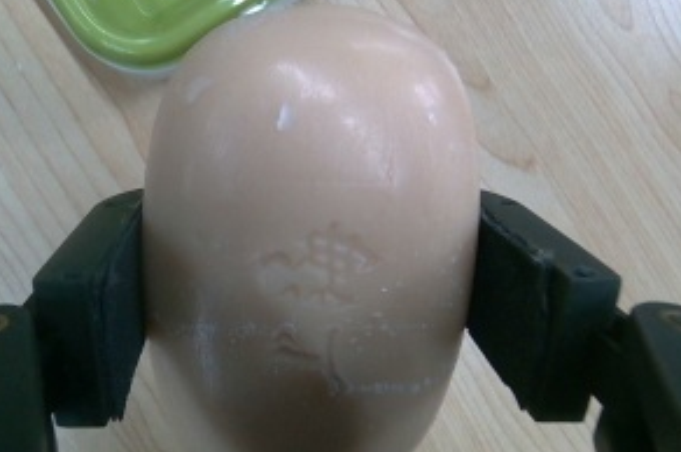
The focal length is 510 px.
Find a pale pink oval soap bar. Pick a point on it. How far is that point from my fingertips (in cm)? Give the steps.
Where the fingertips would meet: at (314, 238), depth ≈ 11.2 cm
Pale pink oval soap bar: at (311, 210), depth ≈ 7.4 cm
Ahead = object depth - fingertip depth = 7.4 - 11.2 = -3.8 cm
Right of the fingertips ≈ -0.3 cm
Down from the fingertips ≈ -0.6 cm
Distance = sqrt(ahead^2 + right^2 + down^2) = sqrt((-3.8)^2 + (-0.3)^2 + (-0.6)^2) = 3.9 cm
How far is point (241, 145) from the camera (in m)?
0.073
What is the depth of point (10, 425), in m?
0.052
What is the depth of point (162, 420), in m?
0.179
